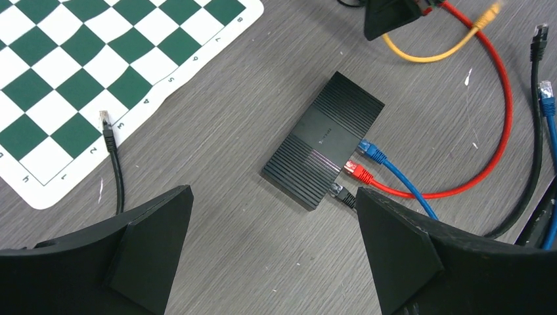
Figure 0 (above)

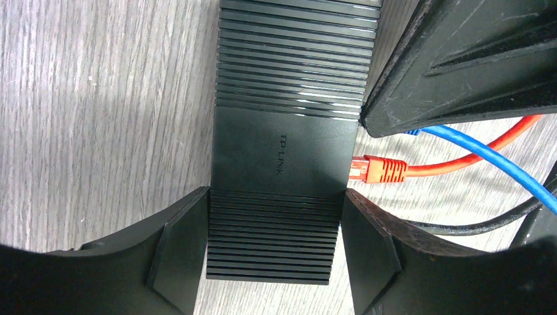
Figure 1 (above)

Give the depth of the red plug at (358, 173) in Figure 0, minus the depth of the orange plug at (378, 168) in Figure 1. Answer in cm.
15.2 centimeters
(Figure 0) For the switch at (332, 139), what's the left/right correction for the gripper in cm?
right 5.9 centimeters
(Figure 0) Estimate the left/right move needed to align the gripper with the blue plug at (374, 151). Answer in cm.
right 10.6 centimeters
